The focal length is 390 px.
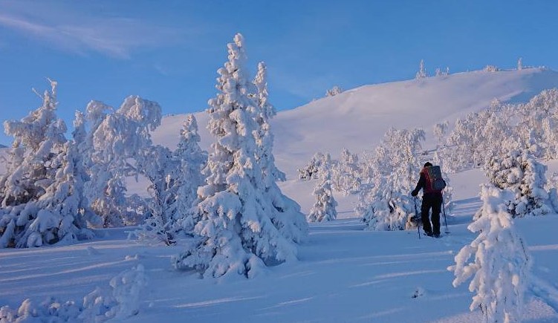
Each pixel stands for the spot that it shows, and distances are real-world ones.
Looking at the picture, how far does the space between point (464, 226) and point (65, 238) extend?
14271mm

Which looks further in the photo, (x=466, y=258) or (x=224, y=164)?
(x=224, y=164)

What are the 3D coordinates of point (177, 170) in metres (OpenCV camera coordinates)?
(-4.25, 0.37, 16.16)

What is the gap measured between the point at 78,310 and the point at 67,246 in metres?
10.3

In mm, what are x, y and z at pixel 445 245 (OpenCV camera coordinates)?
(3425, 1728, 7957)

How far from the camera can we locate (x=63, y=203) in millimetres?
15445

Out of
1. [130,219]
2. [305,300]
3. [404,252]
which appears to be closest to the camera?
[305,300]

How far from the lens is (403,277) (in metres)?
5.43

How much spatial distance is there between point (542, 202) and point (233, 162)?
12278 mm

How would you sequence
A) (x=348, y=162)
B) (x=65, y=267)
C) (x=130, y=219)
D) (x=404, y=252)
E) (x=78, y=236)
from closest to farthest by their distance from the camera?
(x=404, y=252), (x=65, y=267), (x=78, y=236), (x=130, y=219), (x=348, y=162)

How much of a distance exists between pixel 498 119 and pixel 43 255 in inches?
2675

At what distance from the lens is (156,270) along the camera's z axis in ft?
26.9

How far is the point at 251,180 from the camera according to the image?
336 inches

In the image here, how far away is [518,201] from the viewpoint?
14891 millimetres

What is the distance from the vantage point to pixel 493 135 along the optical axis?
2311 inches

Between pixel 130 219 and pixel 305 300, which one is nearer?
pixel 305 300

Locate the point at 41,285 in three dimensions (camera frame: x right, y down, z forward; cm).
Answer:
(-444, 232, 722)

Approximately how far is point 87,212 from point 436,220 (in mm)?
14516

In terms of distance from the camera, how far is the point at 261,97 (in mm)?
14094

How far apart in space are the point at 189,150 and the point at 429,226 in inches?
433

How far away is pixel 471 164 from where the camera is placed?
59.9 meters

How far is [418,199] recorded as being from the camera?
16.3m

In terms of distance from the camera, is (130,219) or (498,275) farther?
(130,219)
